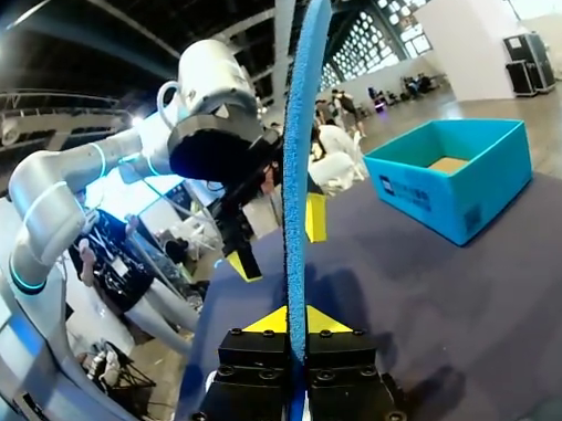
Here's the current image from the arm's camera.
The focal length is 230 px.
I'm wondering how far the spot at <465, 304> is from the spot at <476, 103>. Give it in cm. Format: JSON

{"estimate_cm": 550.8}

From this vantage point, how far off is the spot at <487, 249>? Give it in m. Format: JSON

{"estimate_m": 0.275}

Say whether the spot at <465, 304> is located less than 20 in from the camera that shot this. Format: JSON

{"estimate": true}

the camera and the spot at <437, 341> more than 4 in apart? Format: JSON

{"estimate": true}

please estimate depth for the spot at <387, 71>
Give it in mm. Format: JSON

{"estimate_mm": 5852}

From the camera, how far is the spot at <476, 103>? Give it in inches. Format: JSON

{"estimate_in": 128.6}

